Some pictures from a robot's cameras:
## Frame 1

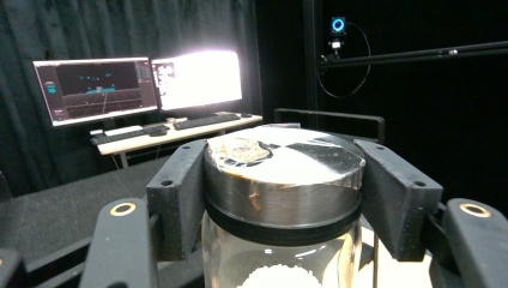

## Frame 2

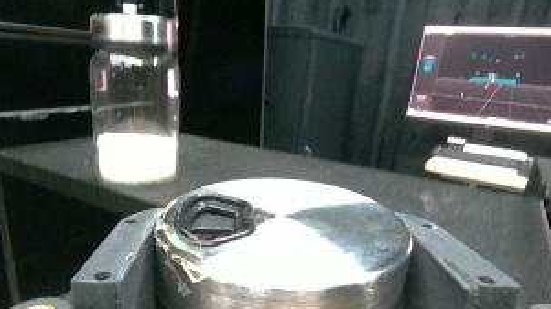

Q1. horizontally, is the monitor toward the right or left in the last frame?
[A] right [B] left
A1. A

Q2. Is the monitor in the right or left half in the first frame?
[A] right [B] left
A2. B

